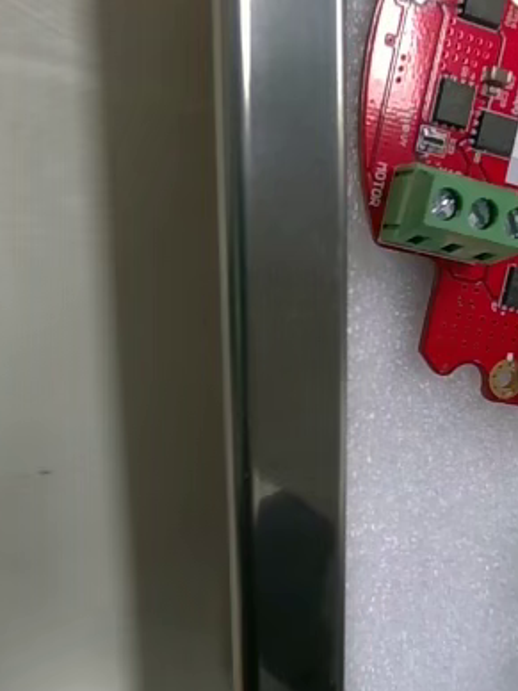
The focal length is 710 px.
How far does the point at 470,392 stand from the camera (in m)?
0.16

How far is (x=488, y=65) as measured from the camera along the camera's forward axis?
14.2 cm

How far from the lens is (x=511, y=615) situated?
16.9cm

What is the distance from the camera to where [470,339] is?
0.492 ft
